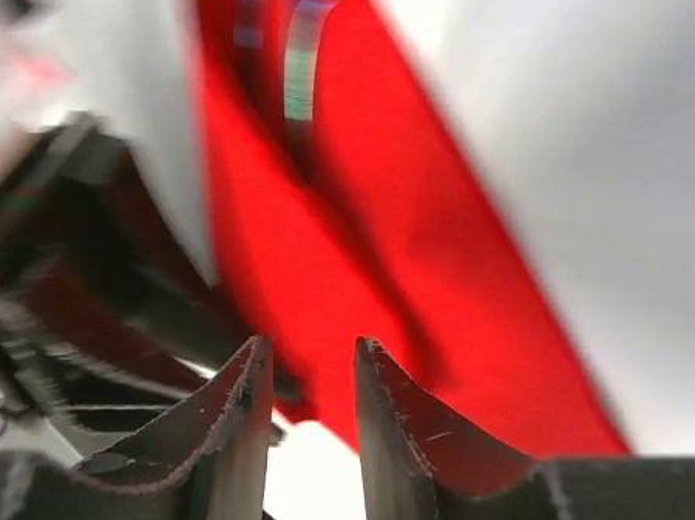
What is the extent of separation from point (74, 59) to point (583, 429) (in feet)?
0.808

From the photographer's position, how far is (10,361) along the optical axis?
0.188 metres

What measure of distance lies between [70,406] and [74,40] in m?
0.154

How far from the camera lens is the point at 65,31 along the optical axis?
0.838 feet

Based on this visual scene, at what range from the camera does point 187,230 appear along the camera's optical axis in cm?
25.7

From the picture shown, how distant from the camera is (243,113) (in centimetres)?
18.5

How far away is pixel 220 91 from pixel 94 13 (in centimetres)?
9.3

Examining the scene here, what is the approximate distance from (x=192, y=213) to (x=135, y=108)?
49 millimetres

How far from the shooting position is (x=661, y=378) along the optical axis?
0.146 meters

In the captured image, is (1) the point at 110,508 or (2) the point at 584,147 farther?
(2) the point at 584,147

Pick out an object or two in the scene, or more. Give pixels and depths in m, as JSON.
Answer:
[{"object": "napkin", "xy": [434, 290], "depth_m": 0.180}, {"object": "blurred shiny handle", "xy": [303, 67], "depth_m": 0.174}]

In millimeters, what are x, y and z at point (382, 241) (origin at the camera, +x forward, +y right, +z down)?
(186, 10, -6)

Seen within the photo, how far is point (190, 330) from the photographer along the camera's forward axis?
0.230 m

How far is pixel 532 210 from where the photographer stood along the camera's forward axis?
15.0cm

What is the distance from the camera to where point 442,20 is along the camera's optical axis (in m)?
0.143

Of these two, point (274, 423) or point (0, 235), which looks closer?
point (0, 235)

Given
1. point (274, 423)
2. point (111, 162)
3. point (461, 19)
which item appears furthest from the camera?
point (274, 423)

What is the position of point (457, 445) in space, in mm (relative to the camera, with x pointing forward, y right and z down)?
(81, 15, 25)
